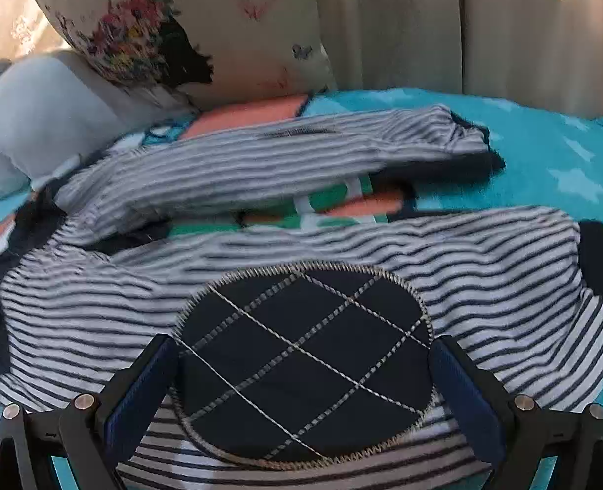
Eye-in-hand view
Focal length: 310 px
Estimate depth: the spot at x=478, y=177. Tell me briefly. I'd say 17.1 cm.
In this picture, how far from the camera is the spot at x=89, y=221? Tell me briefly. Around 18.1 cm.
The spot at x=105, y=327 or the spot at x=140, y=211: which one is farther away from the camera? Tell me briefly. The more distant is the spot at x=140, y=211.
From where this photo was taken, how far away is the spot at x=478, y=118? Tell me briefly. It's about 25.2 cm away.
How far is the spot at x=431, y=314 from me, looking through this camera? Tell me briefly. About 10.9 cm from the camera.
